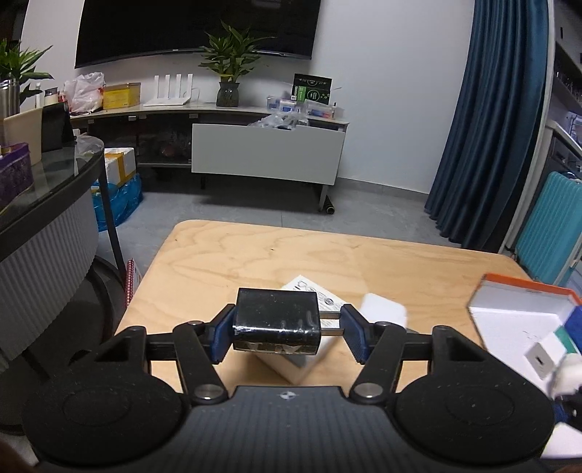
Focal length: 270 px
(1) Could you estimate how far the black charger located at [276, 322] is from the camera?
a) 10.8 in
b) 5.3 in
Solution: b) 5.3 in
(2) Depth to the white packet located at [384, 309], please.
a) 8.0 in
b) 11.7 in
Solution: a) 8.0 in
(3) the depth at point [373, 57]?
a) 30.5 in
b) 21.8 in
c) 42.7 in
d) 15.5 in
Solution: c) 42.7 in
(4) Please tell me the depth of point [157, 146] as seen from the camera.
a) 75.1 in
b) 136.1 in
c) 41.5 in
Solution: c) 41.5 in
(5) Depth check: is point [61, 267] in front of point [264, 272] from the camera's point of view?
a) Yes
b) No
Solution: b) No
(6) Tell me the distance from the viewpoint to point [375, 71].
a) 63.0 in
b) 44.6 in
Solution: b) 44.6 in
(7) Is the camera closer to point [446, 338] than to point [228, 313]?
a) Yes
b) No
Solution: a) Yes
